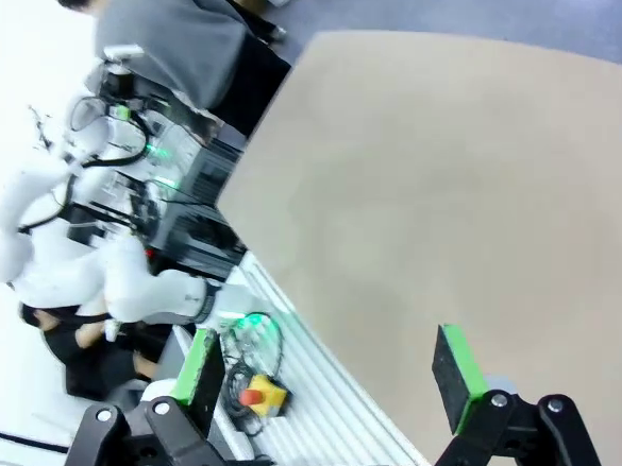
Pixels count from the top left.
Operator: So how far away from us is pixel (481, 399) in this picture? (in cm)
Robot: Approx. 11.1 centimetres.
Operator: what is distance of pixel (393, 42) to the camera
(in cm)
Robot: Approx. 74.7 centimetres.
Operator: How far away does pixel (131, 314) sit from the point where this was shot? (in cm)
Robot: Approx. 81.2 centimetres.
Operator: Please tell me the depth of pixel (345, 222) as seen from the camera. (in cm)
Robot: Approx. 68.2 centimetres.
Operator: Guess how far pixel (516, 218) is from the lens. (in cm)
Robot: Approx. 44.6 centimetres.
